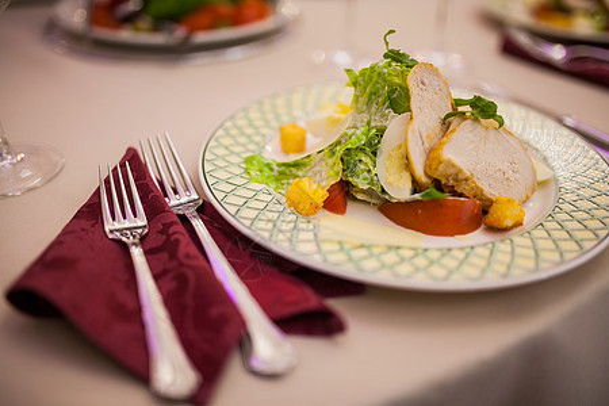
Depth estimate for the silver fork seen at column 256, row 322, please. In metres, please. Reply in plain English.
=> In this image, the depth of the silver fork seen at column 256, row 322 is roughly 0.400 metres.
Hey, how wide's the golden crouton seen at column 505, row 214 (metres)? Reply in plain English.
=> Width-wise, the golden crouton seen at column 505, row 214 comes in at 0.024 metres.
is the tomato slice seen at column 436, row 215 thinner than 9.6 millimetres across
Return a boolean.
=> false
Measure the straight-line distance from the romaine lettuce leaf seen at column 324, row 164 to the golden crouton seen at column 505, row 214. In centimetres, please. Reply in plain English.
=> The golden crouton seen at column 505, row 214 lies at a distance from the romaine lettuce leaf seen at column 324, row 164 of about 12.8 centimetres.
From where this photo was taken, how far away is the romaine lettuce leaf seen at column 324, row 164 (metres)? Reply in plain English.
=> The z-distance from the camera to the romaine lettuce leaf seen at column 324, row 164 is 0.519 metres.
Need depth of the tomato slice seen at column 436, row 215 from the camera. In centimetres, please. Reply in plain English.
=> The camera sees the tomato slice seen at column 436, row 215 at a depth of 46.9 centimetres.
